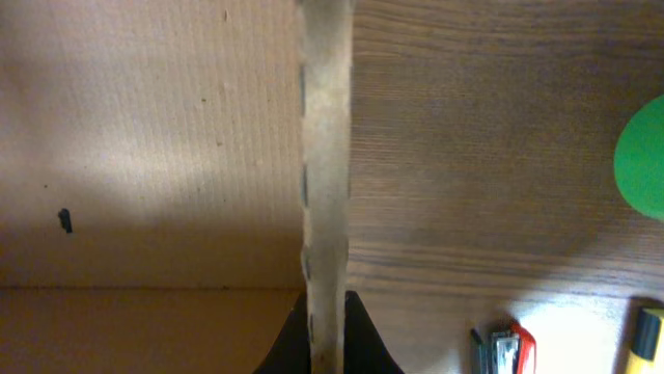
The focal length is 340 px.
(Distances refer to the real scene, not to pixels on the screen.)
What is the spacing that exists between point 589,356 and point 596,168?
0.141m

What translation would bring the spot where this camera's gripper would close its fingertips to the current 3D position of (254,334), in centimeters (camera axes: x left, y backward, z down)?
(3.3, -4.9, 2.9)

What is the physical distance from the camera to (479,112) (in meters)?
0.224

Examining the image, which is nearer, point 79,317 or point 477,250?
point 79,317

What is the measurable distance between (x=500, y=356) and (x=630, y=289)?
4.20 inches

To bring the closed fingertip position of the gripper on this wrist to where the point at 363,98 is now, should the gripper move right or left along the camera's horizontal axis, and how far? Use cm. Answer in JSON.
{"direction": "right", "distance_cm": 2.1}

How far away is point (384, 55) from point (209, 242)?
0.517ft

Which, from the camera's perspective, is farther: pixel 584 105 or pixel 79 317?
pixel 584 105

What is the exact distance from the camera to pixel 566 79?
219 millimetres

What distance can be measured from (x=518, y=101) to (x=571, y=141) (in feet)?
0.151

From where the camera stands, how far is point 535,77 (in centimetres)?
22.0

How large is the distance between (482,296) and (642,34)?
200 mm

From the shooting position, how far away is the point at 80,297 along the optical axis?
0.529 feet

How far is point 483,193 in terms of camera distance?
0.232 meters

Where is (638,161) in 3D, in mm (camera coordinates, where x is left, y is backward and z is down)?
(-202, -220, -17)

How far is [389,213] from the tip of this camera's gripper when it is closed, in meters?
0.147

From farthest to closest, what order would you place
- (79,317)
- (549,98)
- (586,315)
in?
1. (586,315)
2. (549,98)
3. (79,317)

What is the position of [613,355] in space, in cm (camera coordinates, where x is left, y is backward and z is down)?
(-20.8, -24.8, 12.4)

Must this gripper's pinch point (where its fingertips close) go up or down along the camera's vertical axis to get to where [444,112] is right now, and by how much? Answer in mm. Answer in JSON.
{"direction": "up", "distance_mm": 84}

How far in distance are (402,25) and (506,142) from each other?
0.105m

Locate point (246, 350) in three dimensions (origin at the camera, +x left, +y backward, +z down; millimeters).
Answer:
(36, -136, 66)

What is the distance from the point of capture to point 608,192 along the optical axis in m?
0.230

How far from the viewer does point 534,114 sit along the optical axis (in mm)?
223

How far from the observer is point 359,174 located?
0.232m

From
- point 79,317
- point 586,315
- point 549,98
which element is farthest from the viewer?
point 586,315

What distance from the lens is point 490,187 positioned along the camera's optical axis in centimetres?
23.1
